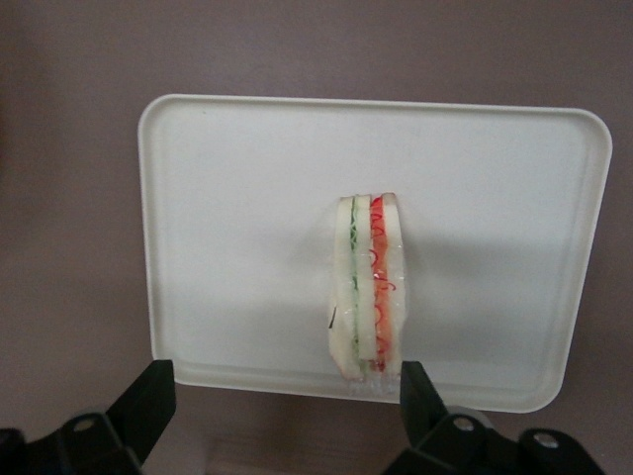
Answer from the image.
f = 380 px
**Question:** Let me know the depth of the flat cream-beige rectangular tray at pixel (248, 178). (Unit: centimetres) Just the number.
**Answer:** 32.7

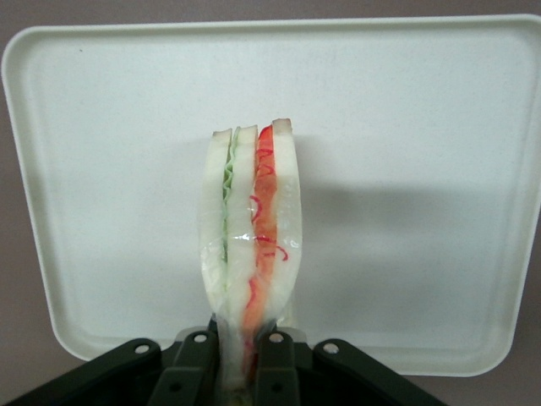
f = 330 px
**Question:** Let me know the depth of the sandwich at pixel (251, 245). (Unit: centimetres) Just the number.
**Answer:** 14.3

